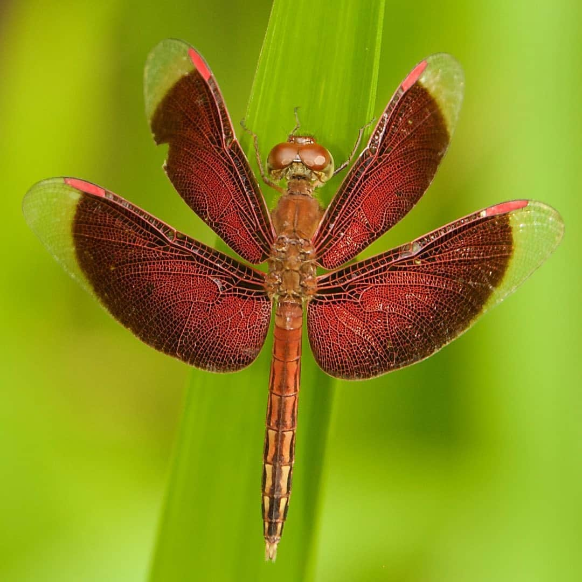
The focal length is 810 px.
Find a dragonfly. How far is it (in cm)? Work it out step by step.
Position in the image: (291, 247)
Edges: (30, 227), (548, 255)
Apparent size = √((548 - 30)² + (255 - 227)²) = 519 px
Actual size ≈ 4.3 cm
Depth = focal length · actual size / apparent size = 810 · 4.3 / 519 = 6.7 cm
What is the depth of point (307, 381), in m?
0.066
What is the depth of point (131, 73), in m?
0.087
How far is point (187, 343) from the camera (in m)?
0.067
